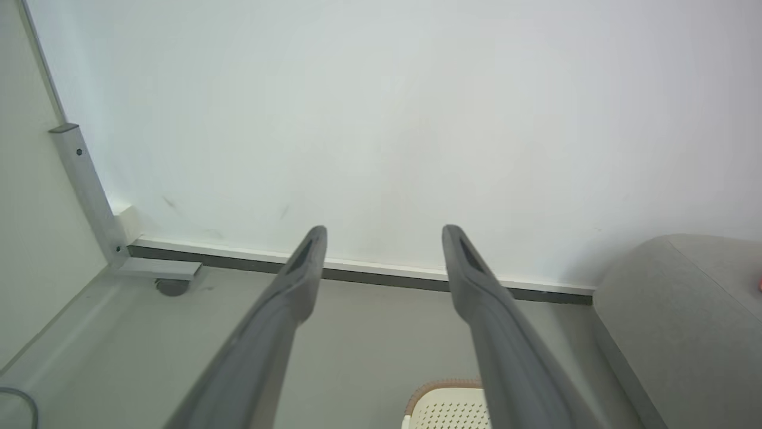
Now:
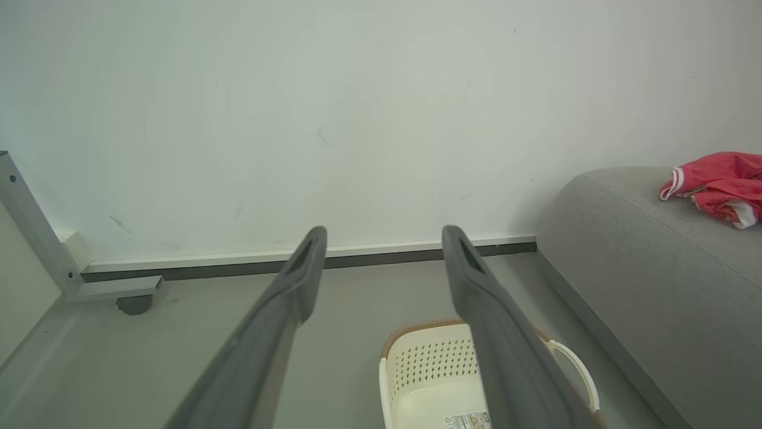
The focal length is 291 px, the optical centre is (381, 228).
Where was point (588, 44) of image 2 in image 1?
[700, 91]
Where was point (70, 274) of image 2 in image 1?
[118, 248]
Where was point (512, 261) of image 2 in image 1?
[559, 312]
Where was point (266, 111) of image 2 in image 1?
[328, 119]
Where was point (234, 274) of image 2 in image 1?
[268, 271]
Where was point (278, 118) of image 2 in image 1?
[339, 127]
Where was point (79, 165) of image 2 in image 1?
[142, 145]
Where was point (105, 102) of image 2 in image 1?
[174, 88]
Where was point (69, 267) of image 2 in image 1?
[119, 239]
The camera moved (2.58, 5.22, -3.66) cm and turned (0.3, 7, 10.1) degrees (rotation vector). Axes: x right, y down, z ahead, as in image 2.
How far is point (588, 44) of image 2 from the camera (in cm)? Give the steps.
Same point in image 1: (700, 91)
Lens distortion: too large to triangulate
Depth by eye ≈ 59.9 cm
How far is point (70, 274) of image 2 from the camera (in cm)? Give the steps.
Same point in image 1: (118, 248)
Lens distortion: too large to triangulate
Depth by eye ≈ 54.8 cm
